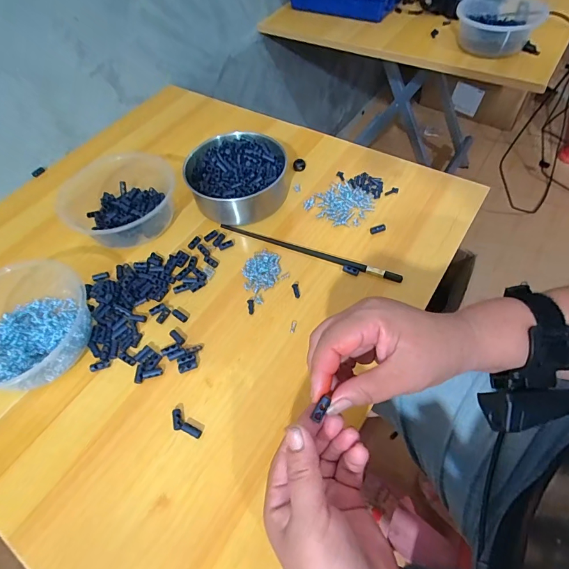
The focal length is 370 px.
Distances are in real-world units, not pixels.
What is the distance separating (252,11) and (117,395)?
0.738 meters

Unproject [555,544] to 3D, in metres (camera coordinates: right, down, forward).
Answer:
(0.162, 0.155, 0.222)

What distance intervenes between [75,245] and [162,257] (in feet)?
0.390

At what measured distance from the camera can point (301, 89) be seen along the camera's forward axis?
0.970 meters

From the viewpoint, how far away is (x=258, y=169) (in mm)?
478

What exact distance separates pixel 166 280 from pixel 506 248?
3.070ft

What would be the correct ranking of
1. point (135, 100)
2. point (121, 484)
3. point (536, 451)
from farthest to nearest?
point (135, 100) → point (536, 451) → point (121, 484)

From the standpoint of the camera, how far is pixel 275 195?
494mm

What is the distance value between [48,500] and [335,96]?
45.90 inches

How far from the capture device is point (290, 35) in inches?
28.80

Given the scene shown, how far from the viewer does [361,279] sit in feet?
1.360

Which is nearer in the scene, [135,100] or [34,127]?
[34,127]

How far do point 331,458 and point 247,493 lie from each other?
8.4 centimetres

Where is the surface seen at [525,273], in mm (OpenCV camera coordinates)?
(623, -27, 960)

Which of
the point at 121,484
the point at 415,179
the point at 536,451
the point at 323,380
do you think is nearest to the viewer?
the point at 323,380

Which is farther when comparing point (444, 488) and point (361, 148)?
point (361, 148)

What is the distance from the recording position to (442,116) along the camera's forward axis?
1.161 m

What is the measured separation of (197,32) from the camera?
649 millimetres

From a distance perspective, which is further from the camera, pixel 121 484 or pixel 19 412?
pixel 19 412

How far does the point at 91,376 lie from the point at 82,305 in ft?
0.249

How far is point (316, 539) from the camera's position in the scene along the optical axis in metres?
0.204

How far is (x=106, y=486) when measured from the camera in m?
0.320

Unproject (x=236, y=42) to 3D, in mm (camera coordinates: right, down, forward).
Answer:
(-95, -475, 728)
